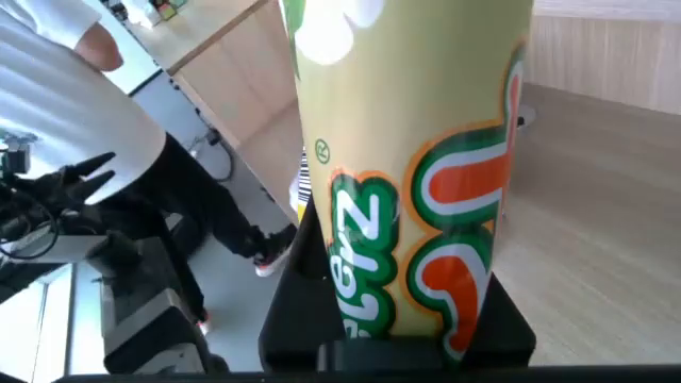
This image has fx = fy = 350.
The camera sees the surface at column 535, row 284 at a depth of 16 inches.
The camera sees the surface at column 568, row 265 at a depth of 16 inches.
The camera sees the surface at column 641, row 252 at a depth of 15 inches.
